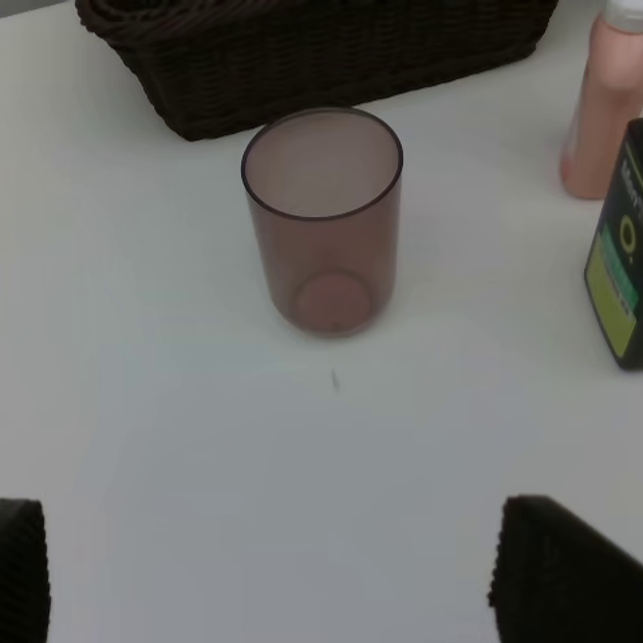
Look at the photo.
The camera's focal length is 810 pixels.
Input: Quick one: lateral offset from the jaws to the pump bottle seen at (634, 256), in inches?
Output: 5.9 inches to the right or so.
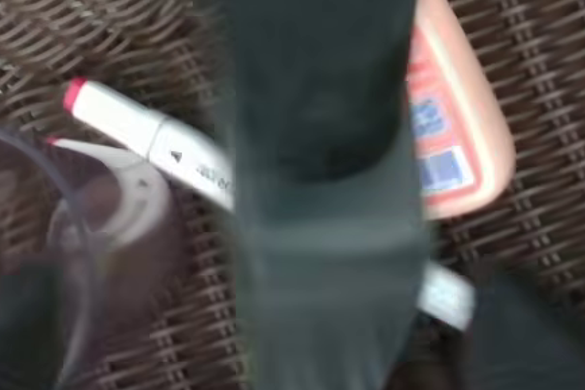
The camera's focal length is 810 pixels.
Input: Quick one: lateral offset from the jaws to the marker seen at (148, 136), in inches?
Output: 1.3 inches to the left or so.
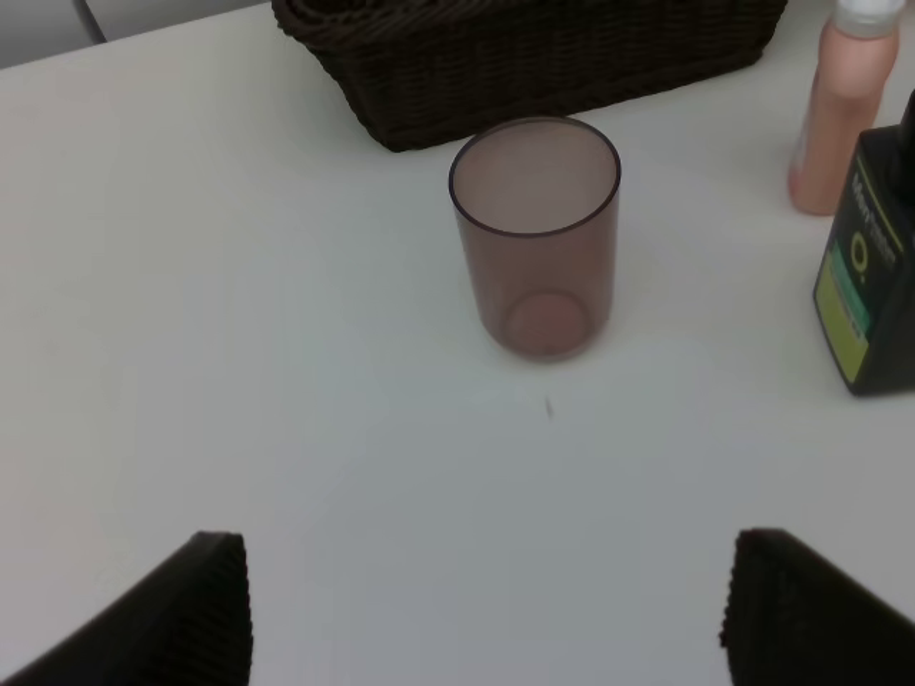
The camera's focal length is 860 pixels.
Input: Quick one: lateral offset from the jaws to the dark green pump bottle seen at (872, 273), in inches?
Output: 5.8 inches to the right or so.
